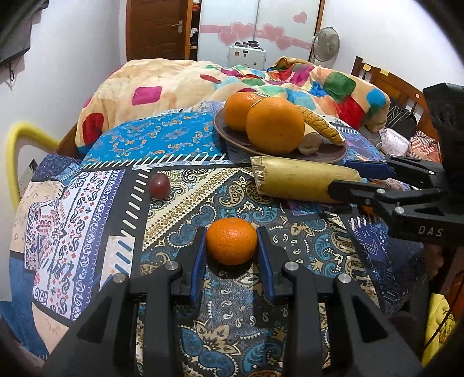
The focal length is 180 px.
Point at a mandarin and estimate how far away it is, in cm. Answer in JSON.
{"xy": [231, 238], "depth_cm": 10.0}
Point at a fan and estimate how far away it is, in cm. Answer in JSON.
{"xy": [324, 50], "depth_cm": 118.8}
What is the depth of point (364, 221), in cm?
14.4
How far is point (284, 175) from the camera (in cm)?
14.3
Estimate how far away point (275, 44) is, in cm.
152.3
